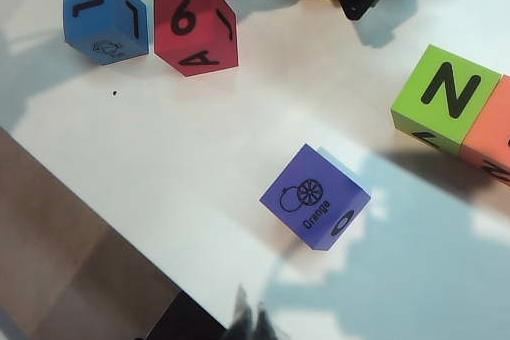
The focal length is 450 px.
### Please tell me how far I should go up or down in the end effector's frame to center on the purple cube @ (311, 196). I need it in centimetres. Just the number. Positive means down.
11.1

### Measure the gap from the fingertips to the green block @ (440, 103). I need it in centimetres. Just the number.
23.7

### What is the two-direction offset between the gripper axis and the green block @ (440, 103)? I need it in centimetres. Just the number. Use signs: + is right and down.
(10.0, 5.2)

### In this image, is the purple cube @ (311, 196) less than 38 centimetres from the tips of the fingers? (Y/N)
Y

